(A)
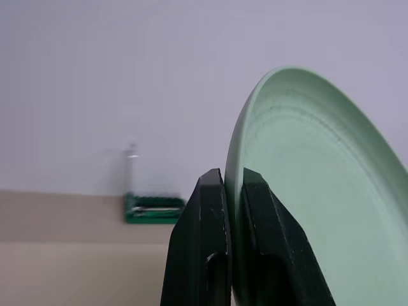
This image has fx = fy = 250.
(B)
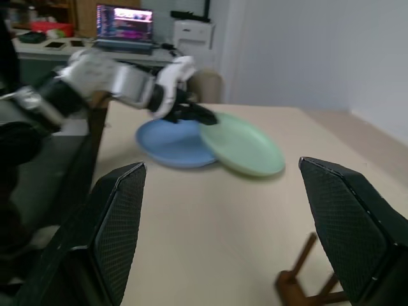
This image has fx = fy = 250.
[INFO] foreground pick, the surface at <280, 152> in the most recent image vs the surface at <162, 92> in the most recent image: the surface at <162, 92> in the most recent image
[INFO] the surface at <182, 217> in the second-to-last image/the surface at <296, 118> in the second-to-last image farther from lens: the surface at <296, 118> in the second-to-last image
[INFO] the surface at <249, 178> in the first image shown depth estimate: 0.08 meters
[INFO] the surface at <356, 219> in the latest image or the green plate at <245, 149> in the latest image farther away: the green plate at <245, 149> in the latest image
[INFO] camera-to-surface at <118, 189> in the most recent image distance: 0.07 meters
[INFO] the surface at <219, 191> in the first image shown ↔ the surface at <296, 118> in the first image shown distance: 0.11 meters
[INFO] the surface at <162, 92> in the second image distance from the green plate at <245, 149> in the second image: 0.22 meters
